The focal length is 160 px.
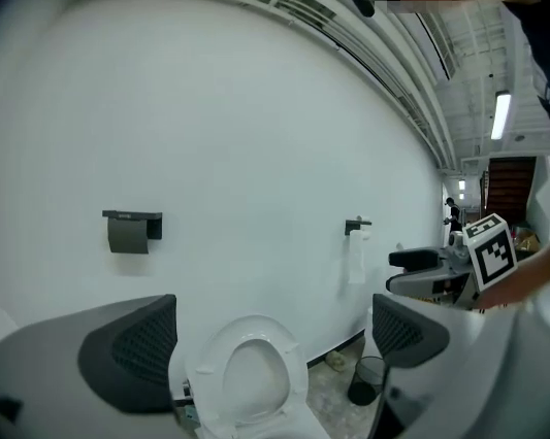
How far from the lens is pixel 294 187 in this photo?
2.441 ft

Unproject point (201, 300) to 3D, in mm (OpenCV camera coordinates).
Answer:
(-302, 330, 558)

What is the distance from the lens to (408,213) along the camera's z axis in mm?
1475

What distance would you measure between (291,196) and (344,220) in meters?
0.414

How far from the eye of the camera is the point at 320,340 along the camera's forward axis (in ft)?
2.899

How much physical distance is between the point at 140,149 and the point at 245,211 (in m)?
0.473

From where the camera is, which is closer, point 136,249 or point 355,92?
point 136,249

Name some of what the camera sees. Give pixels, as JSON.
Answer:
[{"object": "seat", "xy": [250, 376]}]

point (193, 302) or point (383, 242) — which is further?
point (383, 242)

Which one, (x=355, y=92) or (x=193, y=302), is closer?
(x=193, y=302)

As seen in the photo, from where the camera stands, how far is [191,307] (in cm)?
53.8

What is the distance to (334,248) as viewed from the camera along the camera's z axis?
89.1 cm

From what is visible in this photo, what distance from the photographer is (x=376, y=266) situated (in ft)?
3.778

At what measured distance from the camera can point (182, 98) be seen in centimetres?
49.0

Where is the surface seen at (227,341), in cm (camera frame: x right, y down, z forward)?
(-12.9, 32.7, 34.0)

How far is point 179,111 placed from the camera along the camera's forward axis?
492 millimetres

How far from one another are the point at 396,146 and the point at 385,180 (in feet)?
1.862

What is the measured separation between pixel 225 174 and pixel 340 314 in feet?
3.785
